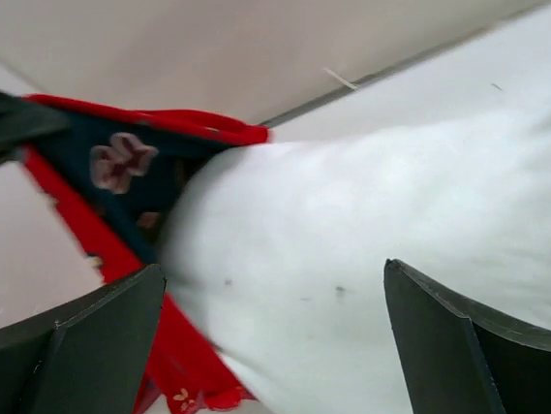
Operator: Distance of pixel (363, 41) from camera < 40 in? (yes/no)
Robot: yes
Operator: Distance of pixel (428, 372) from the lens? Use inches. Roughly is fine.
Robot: 4 in
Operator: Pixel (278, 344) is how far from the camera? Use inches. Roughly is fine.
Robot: 12 in
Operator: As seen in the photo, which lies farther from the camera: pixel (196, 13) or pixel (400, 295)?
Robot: pixel (196, 13)
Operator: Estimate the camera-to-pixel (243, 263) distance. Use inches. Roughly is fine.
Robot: 13 in
